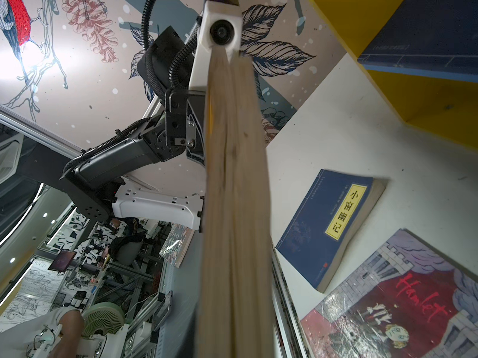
* **length estimate for the shelved navy book at (x=341, y=199) (mm):** 183
* **camera proximity the whole Hamlet book at (x=408, y=307) vs the shelved navy book at (x=341, y=199):** whole Hamlet book
* **grip width for the shelved navy book at (x=341, y=199) (mm):** 117
